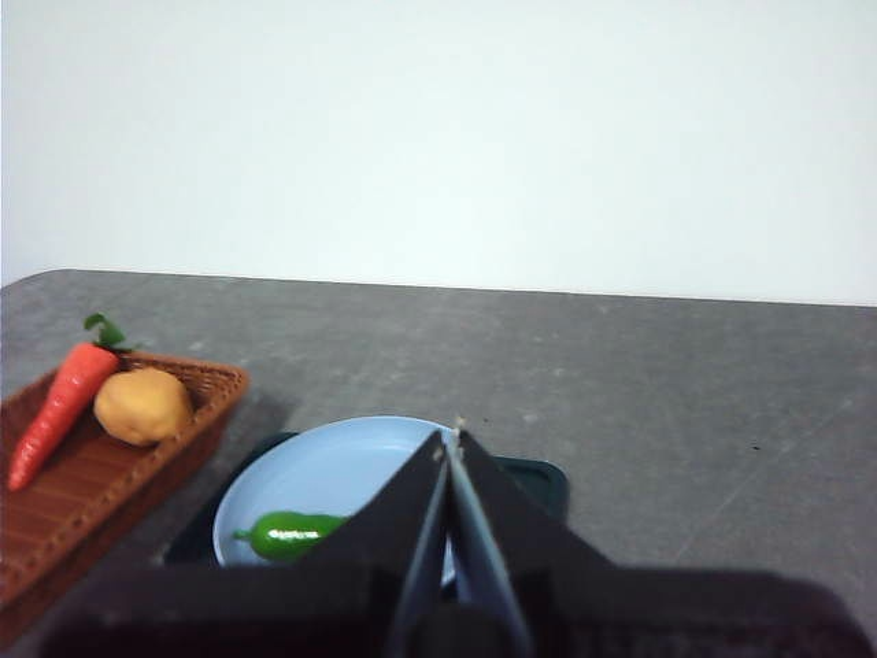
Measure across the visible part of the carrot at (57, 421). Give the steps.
Real size ≈ 16.2 cm
Edge pixels: (20, 488), (112, 325)
Size in the image = √((112 − 20)² + (488 − 325)²) = 187 px
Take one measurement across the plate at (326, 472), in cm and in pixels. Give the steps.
Real size ≈ 18.0 cm
Edge pixels: (212, 540), (418, 419)
Size in the image = √((418 − 212)² + (540 − 419)²) = 239 px
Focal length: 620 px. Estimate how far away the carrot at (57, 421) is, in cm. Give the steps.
Distance = focal length × real size ÷ size in the image = 620 × 16.2 ÷ 187 = 53.7 cm
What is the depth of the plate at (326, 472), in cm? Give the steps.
Distance = focal length × real size ÷ size in the image = 620 × 18.0 ÷ 239 = 46.7 cm
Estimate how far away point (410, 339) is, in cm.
71.1
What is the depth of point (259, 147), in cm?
81.1
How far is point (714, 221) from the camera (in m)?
0.713
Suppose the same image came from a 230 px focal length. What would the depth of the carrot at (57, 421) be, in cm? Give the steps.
Distance = focal length × real size ÷ size in the image = 230 × 16.2 ÷ 187 = 19.9 cm
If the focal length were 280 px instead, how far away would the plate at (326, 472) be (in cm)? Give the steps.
Distance = focal length × real size ÷ size in the image = 280 × 18.0 ÷ 239 = 21.1 cm
